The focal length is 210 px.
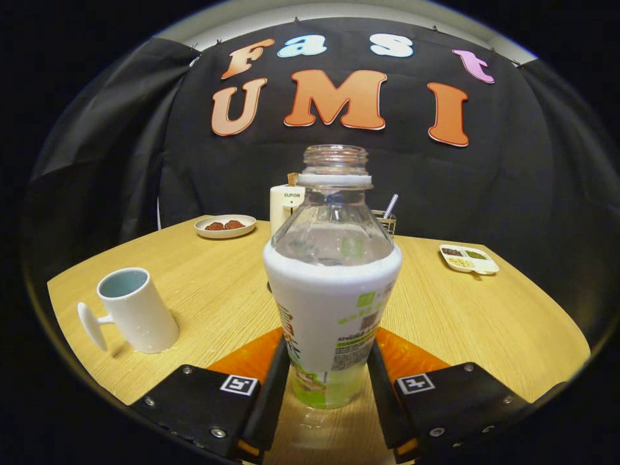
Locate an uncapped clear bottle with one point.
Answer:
(334, 283)

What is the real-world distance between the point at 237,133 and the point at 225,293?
2.359ft

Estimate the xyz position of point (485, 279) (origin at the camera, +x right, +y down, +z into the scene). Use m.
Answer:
(0.361, 0.110, 0.315)

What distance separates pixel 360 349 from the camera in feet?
0.290

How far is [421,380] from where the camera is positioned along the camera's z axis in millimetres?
58

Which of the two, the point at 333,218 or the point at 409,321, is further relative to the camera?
the point at 409,321

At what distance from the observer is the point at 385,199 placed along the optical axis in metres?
0.628

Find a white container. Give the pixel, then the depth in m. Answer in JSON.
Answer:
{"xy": [285, 200], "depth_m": 0.438}

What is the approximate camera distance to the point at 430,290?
29.7 centimetres

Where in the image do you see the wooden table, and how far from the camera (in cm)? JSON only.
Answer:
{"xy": [478, 323], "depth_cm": 20.1}

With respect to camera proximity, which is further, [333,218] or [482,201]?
[482,201]

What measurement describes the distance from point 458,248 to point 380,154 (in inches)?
15.47

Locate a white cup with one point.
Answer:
[136, 309]

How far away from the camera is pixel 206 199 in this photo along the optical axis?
2.838 ft

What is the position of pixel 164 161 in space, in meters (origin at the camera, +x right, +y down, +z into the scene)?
(-0.800, -0.448, 0.884)

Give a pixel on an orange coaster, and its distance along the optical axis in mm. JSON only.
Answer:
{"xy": [411, 354], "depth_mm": 88}

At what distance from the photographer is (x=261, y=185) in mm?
751

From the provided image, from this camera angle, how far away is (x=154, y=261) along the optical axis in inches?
14.13

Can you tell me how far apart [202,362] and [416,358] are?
0.202 m

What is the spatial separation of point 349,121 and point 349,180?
642mm

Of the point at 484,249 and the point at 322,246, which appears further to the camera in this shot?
the point at 484,249

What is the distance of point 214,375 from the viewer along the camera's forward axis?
6.6 cm

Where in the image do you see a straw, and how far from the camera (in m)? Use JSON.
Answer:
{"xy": [393, 201], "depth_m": 0.515}
